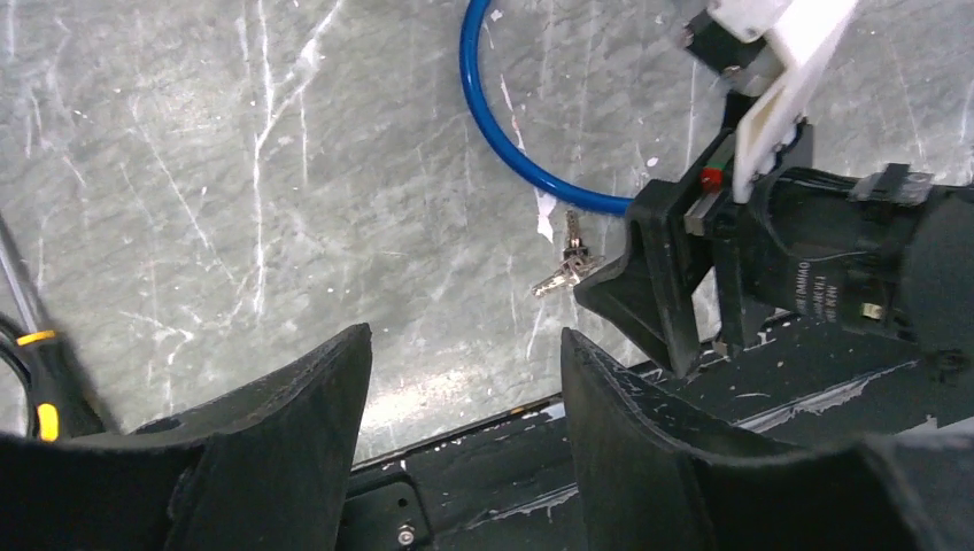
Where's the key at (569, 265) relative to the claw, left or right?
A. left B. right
B.
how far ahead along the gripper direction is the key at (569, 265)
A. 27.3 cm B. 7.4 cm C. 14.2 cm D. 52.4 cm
C.
